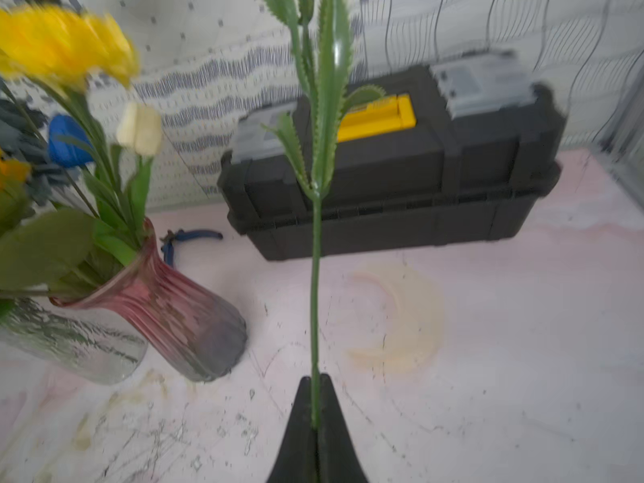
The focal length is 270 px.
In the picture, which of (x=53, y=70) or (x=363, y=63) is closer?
(x=53, y=70)

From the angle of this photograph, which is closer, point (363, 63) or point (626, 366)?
point (626, 366)

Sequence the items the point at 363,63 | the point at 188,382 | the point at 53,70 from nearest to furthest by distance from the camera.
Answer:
the point at 53,70
the point at 188,382
the point at 363,63

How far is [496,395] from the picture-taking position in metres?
0.294

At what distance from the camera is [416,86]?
35.4cm

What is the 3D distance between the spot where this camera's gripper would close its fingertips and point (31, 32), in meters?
0.203

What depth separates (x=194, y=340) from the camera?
31.0 cm

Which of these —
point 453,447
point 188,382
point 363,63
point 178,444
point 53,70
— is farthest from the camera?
point 363,63

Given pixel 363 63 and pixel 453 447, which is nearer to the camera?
pixel 453 447

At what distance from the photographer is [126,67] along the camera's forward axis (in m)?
0.156

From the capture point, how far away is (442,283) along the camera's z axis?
0.381 metres

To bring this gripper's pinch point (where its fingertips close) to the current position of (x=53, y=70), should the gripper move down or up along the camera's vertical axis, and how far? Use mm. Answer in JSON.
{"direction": "up", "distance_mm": 130}

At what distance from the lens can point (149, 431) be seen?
350 mm

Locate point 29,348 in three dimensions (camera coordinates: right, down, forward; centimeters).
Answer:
(-34.9, 11.9, 30.9)

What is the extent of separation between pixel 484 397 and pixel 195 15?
0.600 meters

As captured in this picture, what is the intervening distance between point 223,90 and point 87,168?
0.304 metres

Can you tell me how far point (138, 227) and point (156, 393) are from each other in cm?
25.9

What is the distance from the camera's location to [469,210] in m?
0.347

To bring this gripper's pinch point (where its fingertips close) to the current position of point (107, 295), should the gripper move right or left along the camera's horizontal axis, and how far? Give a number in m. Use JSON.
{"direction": "left", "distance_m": 0.175}

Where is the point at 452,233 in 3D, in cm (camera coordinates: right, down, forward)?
(18.2, -1.1, 38.7)

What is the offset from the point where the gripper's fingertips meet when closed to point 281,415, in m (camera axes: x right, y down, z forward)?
(-0.047, 0.147, 0.231)

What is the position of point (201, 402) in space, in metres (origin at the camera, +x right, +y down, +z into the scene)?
(-0.162, 0.200, 0.358)

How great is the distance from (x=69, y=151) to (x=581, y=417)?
1.689ft

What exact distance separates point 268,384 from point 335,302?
0.136 metres

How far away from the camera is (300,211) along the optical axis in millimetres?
357

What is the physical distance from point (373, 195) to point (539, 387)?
25.6 cm

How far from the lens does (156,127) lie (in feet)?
0.760
